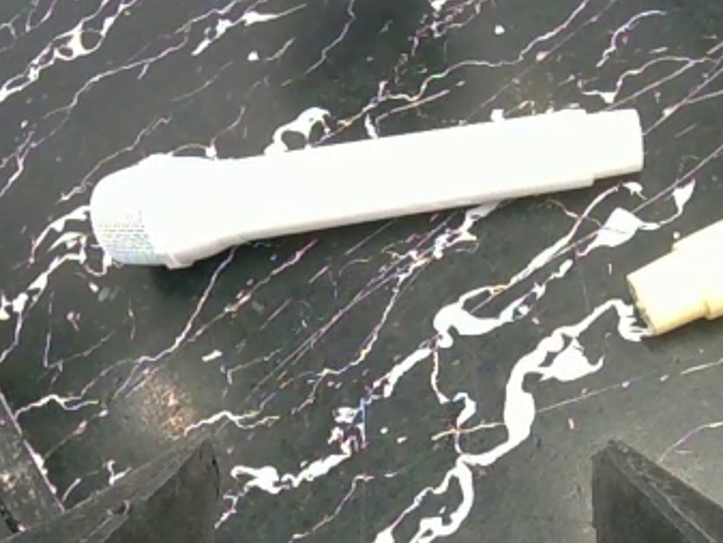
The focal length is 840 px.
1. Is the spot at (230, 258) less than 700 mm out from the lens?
yep
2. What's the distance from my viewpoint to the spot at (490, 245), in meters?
0.355 m
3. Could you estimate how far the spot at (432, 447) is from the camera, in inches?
12.7 in
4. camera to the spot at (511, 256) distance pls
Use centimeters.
35.0 cm
